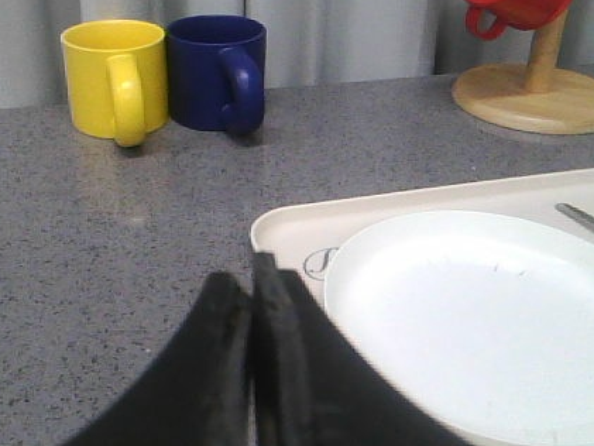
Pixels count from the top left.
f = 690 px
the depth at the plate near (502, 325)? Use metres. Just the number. 0.397
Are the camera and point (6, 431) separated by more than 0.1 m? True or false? True
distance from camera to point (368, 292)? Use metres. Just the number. 0.416
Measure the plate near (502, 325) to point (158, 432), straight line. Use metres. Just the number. 0.353
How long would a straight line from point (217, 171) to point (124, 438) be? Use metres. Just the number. 0.477
